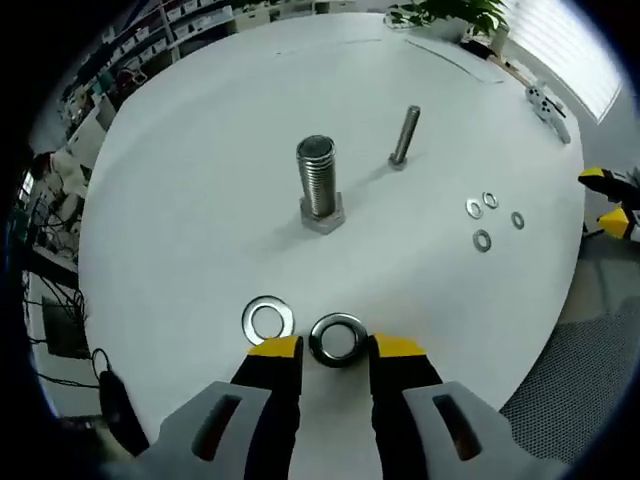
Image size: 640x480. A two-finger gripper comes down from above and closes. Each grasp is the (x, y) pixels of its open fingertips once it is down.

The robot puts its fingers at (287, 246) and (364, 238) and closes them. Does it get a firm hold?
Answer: No

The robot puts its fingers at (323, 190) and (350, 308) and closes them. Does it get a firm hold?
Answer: No

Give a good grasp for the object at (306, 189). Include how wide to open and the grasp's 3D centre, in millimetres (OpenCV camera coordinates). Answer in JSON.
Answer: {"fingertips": [[285, 194], [354, 186]], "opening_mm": 39, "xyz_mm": [-7, -30, 117]}

